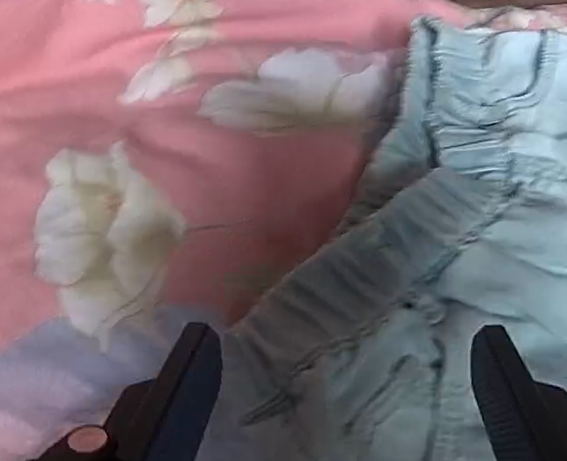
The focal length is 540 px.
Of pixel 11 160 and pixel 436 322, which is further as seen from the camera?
pixel 11 160

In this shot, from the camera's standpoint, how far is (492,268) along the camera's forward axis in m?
0.18

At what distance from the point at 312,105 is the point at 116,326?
0.14 metres

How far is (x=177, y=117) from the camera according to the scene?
234 millimetres

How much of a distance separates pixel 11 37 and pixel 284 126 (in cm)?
14.8

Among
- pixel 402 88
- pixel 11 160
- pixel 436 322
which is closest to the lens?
pixel 436 322

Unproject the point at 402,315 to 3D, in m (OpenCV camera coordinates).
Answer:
(0.038, 0.027, 0.169)

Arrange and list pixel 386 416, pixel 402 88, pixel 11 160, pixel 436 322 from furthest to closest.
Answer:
pixel 402 88 > pixel 11 160 > pixel 436 322 > pixel 386 416

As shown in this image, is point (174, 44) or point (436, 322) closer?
point (436, 322)

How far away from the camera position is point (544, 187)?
0.21 meters

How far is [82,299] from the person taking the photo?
174 mm

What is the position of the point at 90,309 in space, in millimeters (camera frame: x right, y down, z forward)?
(-65, 27, 173)

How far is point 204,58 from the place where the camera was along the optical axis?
10.32 inches

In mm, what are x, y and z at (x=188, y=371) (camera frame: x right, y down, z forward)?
(-18, 26, 96)

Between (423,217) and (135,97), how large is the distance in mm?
144

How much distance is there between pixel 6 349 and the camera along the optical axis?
0.16 m

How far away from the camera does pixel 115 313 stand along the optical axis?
17.4 cm

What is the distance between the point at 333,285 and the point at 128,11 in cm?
18.1

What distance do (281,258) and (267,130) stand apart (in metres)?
0.07

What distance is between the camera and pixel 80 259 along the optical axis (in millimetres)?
184

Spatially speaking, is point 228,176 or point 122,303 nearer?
point 122,303

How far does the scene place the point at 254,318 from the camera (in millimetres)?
174

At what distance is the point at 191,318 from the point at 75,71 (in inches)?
5.95
